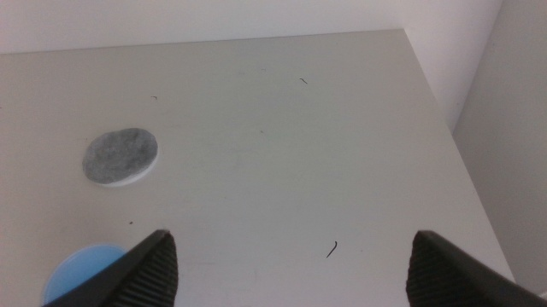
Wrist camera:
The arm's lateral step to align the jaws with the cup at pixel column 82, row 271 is fifteen centimetres to the left.
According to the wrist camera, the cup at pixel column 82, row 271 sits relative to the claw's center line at eleven centimetres down.
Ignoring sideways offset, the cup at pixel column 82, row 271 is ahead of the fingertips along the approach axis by fifteen centimetres.
